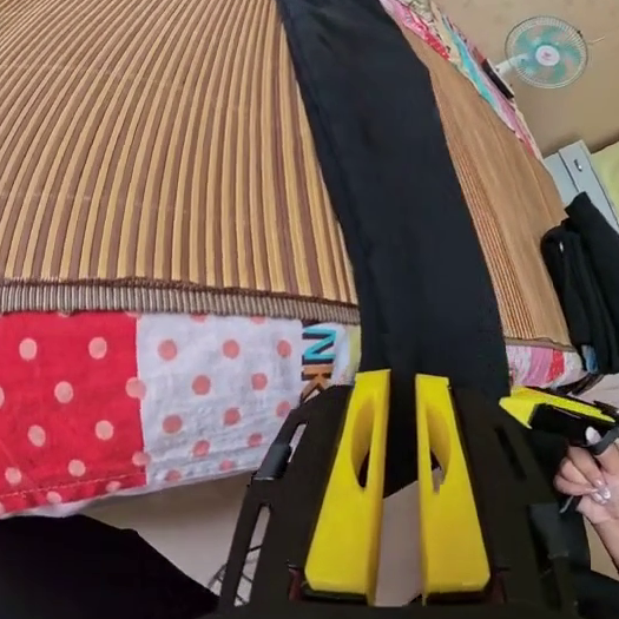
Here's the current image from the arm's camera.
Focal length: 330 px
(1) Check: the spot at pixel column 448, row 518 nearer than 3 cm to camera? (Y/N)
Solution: N
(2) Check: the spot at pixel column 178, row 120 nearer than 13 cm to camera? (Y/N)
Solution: N
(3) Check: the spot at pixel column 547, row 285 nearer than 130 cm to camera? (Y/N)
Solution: Y
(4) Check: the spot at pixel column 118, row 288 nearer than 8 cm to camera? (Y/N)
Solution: N
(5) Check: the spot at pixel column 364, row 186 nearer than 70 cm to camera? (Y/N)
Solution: Y
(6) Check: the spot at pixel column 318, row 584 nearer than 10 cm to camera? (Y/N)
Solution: Y
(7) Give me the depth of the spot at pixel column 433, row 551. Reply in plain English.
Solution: The estimated depth of the spot at pixel column 433, row 551 from the camera is 5 cm.
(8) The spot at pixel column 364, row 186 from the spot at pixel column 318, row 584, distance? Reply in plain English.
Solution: In the real scene, the spot at pixel column 364, row 186 and the spot at pixel column 318, row 584 are separated by 29 cm, point to point.
